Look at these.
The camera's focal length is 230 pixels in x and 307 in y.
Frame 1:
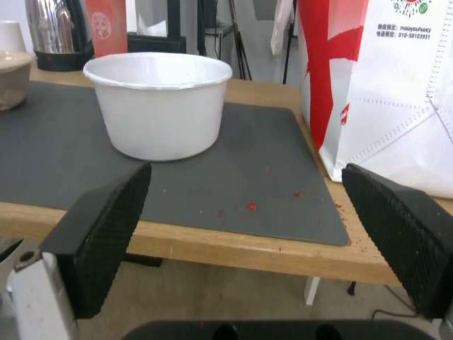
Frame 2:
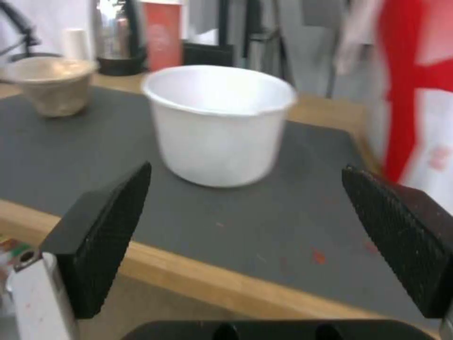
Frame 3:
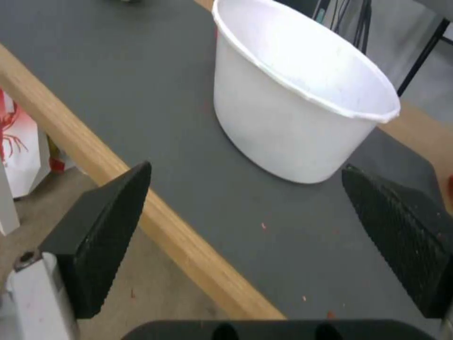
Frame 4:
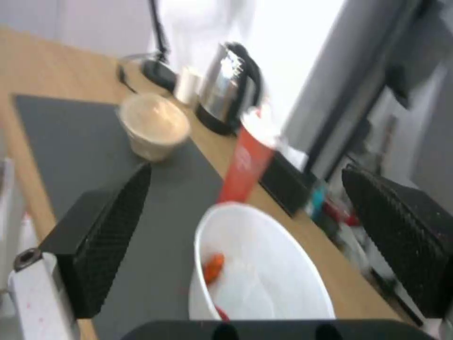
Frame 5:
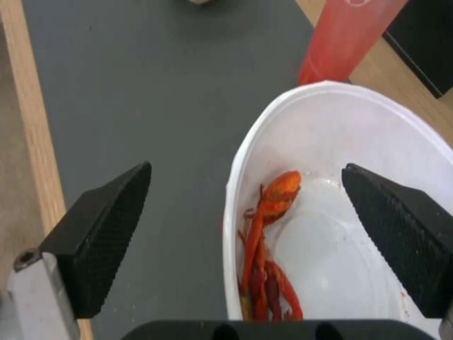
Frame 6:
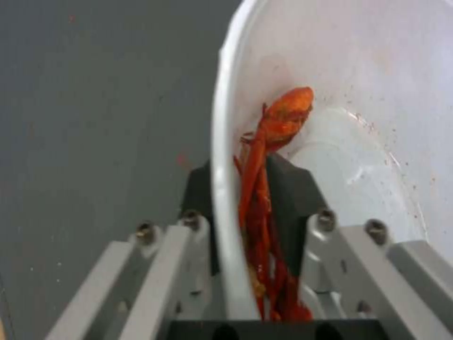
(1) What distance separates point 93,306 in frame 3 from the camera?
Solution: 74 mm
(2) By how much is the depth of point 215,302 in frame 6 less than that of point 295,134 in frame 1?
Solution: 326 mm
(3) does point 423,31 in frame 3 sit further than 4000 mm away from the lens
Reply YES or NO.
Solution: NO
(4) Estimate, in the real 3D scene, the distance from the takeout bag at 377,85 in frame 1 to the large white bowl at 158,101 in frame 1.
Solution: 281 mm
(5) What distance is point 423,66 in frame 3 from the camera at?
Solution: 2327 mm
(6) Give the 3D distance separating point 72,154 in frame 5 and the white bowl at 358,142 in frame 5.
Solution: 282 mm
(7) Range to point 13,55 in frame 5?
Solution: 249 mm
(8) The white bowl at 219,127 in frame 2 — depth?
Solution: 272 mm
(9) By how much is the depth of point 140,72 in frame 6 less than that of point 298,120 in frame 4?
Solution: 645 mm
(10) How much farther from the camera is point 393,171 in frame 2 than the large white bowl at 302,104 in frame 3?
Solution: 114 mm
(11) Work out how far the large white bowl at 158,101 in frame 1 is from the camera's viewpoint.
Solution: 294 mm
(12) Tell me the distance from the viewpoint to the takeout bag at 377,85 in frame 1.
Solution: 291 mm
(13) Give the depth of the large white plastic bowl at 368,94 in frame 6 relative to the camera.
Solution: 178 mm
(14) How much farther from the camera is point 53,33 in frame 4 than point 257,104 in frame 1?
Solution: 445 mm
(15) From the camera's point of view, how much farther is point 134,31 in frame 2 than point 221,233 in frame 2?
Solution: 521 mm
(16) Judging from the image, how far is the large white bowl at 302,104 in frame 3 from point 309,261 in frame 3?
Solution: 107 mm
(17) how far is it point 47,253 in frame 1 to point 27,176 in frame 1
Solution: 307 mm
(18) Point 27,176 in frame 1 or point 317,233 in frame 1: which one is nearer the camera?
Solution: Point 317,233 in frame 1
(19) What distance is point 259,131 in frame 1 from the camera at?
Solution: 464 mm
